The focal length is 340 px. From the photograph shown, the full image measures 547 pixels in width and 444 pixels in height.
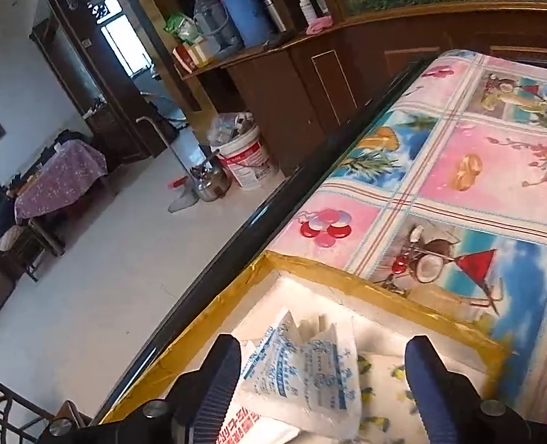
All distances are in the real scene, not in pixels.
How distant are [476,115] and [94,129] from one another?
14.572 ft

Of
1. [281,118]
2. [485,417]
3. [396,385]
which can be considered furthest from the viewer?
[281,118]

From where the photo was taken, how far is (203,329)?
24.1 centimetres

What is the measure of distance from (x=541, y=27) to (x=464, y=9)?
0.259 m

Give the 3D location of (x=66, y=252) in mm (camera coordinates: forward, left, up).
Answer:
(2937, 2046, -245)

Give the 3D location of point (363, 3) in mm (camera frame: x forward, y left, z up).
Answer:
(1115, -315, 863)

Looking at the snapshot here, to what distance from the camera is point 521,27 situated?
737 mm

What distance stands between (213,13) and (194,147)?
160.9cm

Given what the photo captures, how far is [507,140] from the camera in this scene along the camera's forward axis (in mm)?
276

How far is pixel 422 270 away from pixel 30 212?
3.503 meters

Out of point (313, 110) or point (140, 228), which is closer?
point (313, 110)

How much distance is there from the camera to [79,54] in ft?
9.351

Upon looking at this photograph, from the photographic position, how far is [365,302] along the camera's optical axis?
19.6 centimetres

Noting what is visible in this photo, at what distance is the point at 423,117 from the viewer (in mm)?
348

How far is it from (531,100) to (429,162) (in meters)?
0.177

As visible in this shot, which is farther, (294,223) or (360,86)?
(360,86)

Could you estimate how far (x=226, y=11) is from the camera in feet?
4.632

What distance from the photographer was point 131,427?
2.59 inches

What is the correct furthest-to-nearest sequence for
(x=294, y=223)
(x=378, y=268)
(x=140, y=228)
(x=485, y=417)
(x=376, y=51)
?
1. (x=140, y=228)
2. (x=376, y=51)
3. (x=294, y=223)
4. (x=378, y=268)
5. (x=485, y=417)

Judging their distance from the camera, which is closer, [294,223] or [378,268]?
[378,268]

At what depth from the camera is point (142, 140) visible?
11.167 ft

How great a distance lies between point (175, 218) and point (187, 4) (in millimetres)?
1372

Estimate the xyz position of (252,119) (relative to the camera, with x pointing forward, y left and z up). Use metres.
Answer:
(1.832, 0.122, 0.560)
